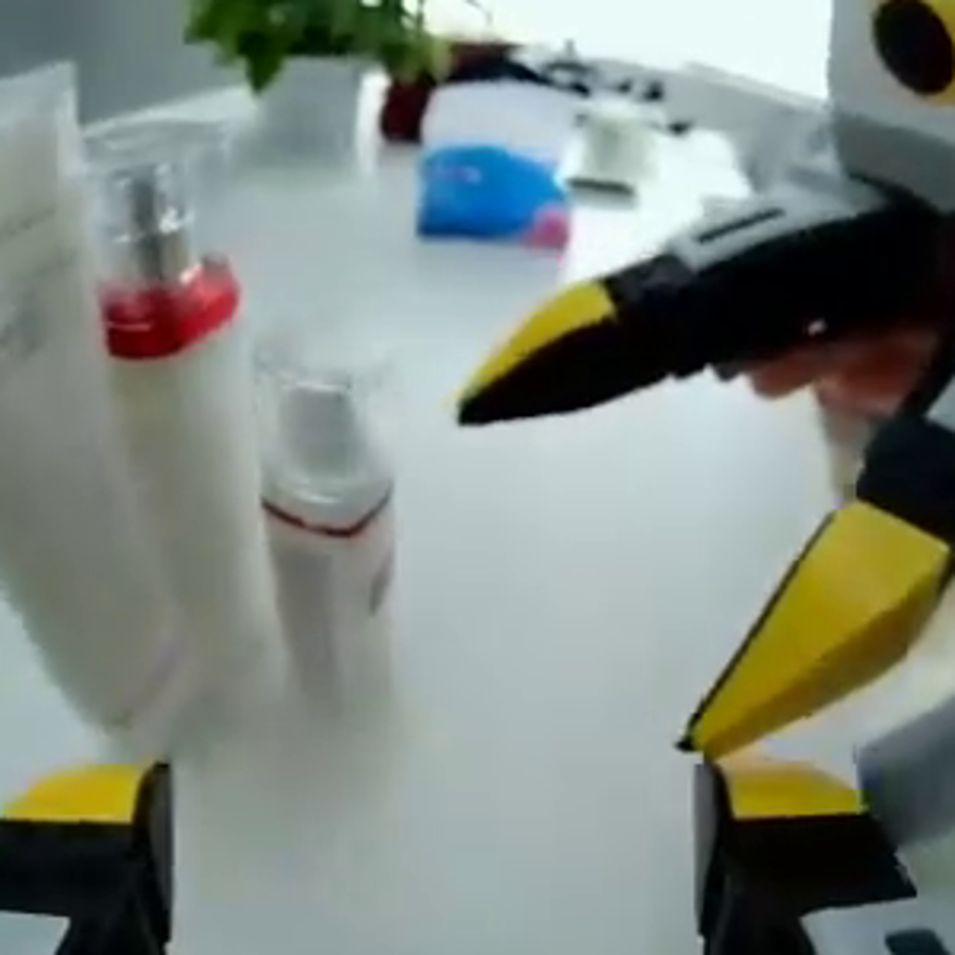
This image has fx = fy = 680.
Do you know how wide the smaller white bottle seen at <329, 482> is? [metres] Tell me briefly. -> To fit around the smaller white bottle seen at <329, 482>, the fingers should spread 0.032 m.
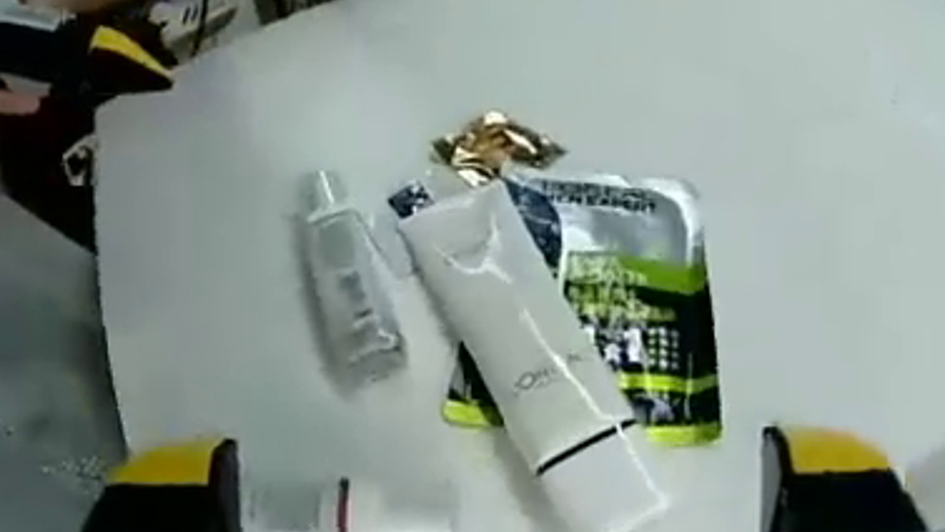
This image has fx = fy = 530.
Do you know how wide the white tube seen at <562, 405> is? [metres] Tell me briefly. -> To fit around the white tube seen at <562, 405>, the fingers should spread 0.044 m.
